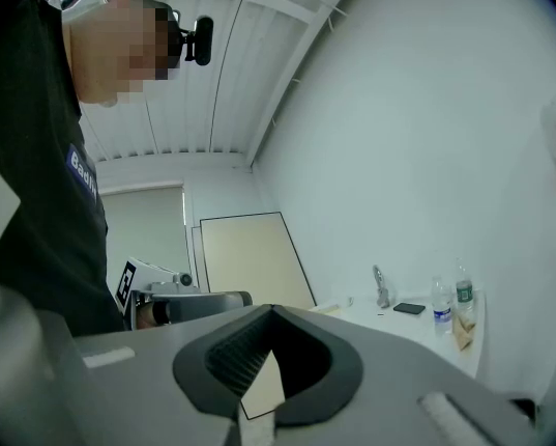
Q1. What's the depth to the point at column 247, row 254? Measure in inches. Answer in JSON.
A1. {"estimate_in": 56.3}

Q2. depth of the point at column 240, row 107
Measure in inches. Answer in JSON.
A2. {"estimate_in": 61.7}

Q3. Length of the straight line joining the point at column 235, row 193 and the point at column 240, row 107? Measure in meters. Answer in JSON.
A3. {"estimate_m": 1.072}

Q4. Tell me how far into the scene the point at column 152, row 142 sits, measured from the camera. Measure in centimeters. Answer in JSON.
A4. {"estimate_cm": 158.4}

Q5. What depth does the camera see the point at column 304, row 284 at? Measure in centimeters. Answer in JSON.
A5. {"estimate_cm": 145.3}

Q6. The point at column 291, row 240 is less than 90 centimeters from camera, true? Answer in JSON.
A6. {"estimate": false}

